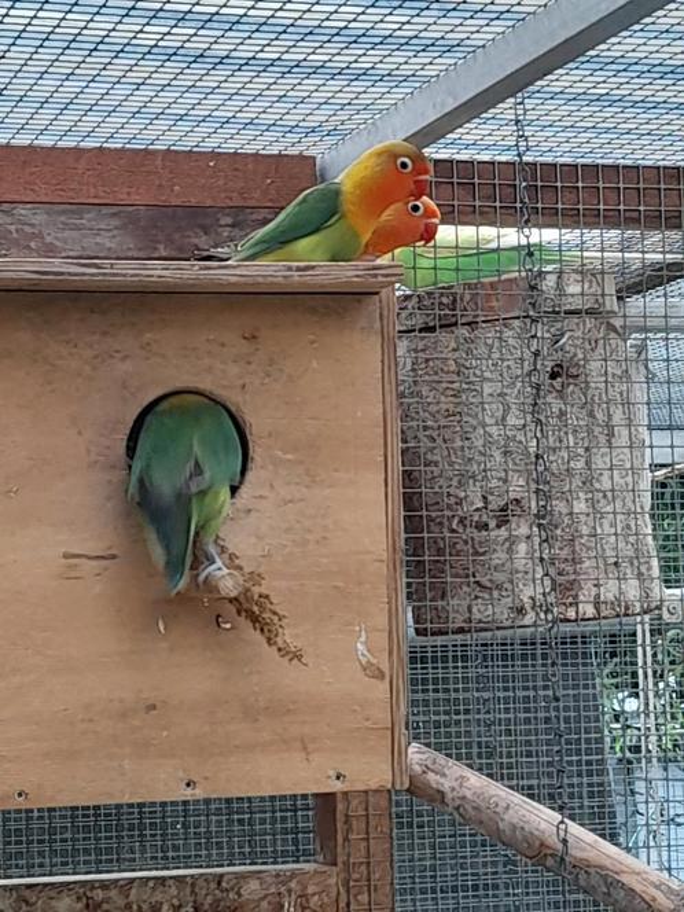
The metal chain at (543, 484) and the nest box entrance hole at (212, 399) sit about 0.22 meters from each other.
In real life, the metal chain is about 0.47 meters long.
For the nest box entrance hole, the width is 0.06 meters.
The nest box entrance hole sits 1.23 meters from the camera.
